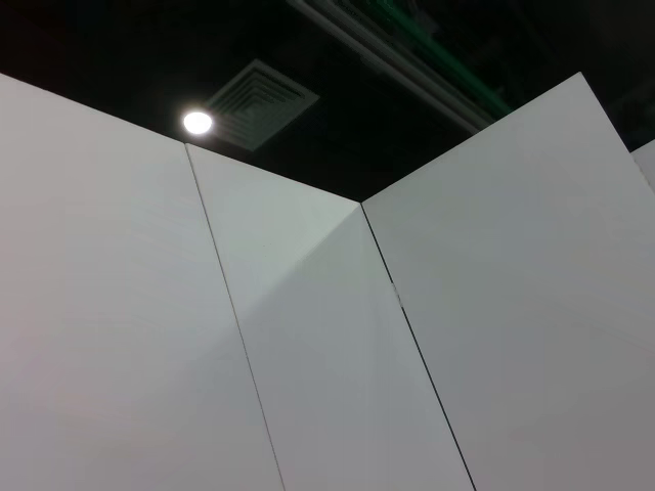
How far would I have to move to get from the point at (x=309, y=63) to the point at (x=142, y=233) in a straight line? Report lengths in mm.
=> 2731 millimeters
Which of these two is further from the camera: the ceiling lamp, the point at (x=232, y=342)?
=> the ceiling lamp
